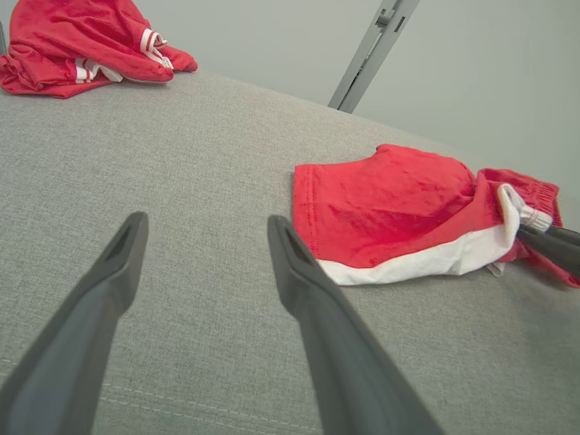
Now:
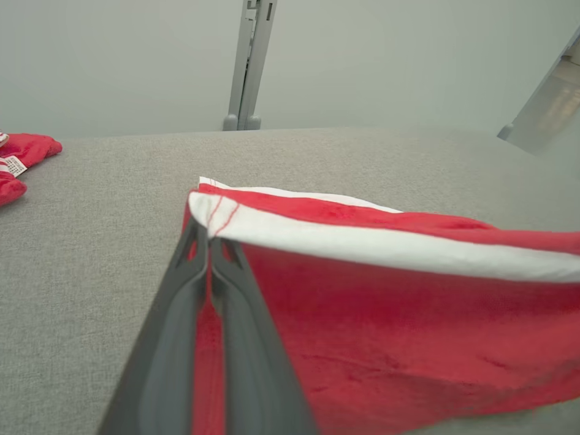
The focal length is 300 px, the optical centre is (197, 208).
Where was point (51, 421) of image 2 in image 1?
[165, 194]
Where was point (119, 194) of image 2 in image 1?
[234, 106]
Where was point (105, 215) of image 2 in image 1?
[221, 113]
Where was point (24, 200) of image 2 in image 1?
[166, 87]
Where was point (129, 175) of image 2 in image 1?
[243, 99]
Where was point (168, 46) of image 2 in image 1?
[296, 31]
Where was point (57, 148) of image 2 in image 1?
[194, 66]
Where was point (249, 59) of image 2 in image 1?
[364, 64]
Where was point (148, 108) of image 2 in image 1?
[257, 80]
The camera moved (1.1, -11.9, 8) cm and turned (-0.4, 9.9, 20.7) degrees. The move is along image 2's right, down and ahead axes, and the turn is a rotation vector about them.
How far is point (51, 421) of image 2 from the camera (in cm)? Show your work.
Same point in image 1: (165, 194)
Lens distortion: too large to triangulate
Estimated depth ≈ 16.8 cm
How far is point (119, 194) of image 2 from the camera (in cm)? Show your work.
Same point in image 1: (234, 106)
Lens distortion: small
Corrected for the turn = (234, 106) rotated by (0.4, -9.9, -20.7) degrees = (144, 106)
Parallax in y = 106 - 194 = -88 px
Pixels from centre = 106 - 208 = -102 px
Depth = (focal length · move down - pixels from centre · move ahead) / parallax = (300 · (-11.9) - (-102) · 8) / (-88) = (-3570 - (-816)) / (-88) = -2754 / (-88) = 31.3 cm
